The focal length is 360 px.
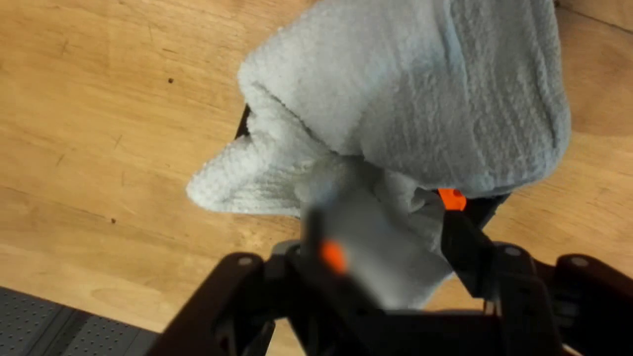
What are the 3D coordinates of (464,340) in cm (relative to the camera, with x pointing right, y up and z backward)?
(3.5, -3.8, -8.6)

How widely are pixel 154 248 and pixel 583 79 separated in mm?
420

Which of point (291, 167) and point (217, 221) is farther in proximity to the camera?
point (217, 221)

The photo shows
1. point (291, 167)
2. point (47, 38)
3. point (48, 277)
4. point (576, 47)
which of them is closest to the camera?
point (291, 167)

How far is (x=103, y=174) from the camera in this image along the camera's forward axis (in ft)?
1.170

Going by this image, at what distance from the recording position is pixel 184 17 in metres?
0.283

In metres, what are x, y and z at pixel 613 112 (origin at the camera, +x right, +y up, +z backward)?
(0.227, 0.052, -0.278)

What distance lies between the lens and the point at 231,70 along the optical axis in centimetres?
29.8

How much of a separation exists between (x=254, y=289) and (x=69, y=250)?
1.298 ft

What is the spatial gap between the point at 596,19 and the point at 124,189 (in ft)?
1.376

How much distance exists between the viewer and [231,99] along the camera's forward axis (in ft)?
1.011

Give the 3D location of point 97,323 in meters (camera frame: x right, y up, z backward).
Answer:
(-0.626, -0.405, -1.029)

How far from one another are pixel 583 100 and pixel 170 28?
325mm

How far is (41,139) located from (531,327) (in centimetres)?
41.7

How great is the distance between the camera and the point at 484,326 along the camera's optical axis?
0.298ft

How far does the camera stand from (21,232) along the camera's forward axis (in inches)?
15.86

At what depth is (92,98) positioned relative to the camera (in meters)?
0.323

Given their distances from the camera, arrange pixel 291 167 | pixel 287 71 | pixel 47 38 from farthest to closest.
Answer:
pixel 47 38 → pixel 291 167 → pixel 287 71

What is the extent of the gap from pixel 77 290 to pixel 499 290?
486 mm

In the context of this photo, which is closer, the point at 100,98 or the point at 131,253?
the point at 100,98

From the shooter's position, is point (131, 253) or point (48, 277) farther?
point (48, 277)

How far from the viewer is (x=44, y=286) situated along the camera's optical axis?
43.7 centimetres

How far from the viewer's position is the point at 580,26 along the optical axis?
25.5 cm
